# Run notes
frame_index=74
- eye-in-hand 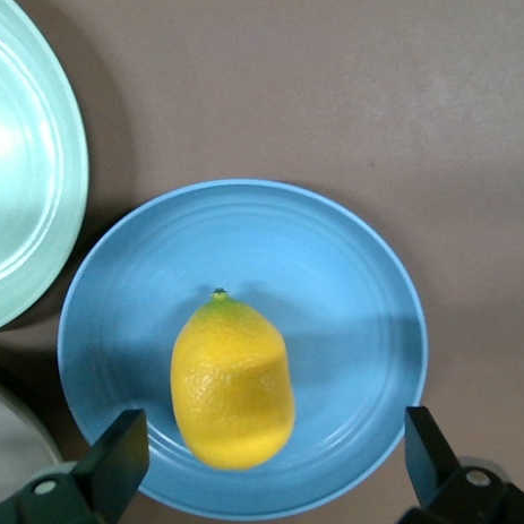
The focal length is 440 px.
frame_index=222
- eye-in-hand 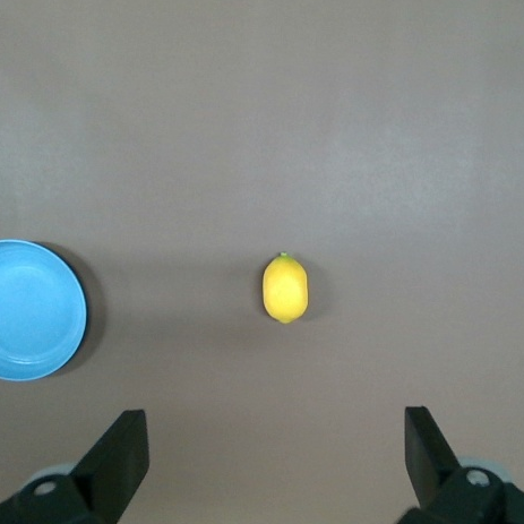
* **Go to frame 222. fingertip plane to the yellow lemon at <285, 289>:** 0.382 m
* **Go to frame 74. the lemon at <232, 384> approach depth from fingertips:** 0.033 m
